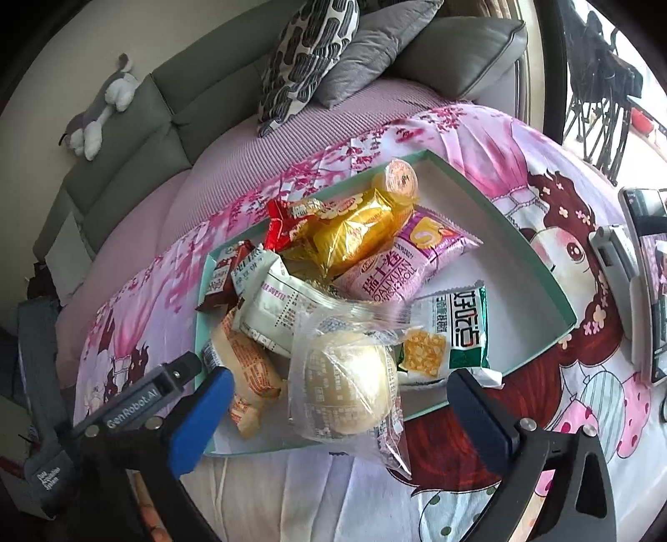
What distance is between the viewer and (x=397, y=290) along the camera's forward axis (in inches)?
6.53

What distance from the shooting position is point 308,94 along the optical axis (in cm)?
42.1

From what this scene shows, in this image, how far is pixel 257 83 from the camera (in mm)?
645

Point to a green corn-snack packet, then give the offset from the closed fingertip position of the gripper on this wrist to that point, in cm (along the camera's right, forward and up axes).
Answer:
(450, 329), offset (6.5, 1.1, 1.6)

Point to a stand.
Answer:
(616, 274)

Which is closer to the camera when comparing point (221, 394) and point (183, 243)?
point (221, 394)

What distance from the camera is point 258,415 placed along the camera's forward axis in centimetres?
16.7

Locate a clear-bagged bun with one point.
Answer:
(349, 383)

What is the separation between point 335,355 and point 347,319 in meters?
0.028

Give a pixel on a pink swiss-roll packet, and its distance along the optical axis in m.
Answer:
(399,262), 0.169 m

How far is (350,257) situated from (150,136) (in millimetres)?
1125

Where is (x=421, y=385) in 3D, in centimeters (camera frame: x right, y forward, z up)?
(4.6, 13.1, -5.1)

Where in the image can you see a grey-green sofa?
(137, 137)

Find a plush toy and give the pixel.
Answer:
(99, 109)

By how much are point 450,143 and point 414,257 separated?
0.224 meters

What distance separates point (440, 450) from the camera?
134 mm

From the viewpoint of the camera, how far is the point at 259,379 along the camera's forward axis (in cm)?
16.7

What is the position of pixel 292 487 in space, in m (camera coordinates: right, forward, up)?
(-0.035, 0.152, -0.147)

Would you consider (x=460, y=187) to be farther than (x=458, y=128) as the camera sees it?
No

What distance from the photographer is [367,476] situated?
5.57 inches

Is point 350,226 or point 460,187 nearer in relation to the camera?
point 350,226

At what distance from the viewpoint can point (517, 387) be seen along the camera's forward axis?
13.4cm

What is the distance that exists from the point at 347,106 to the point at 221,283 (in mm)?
429
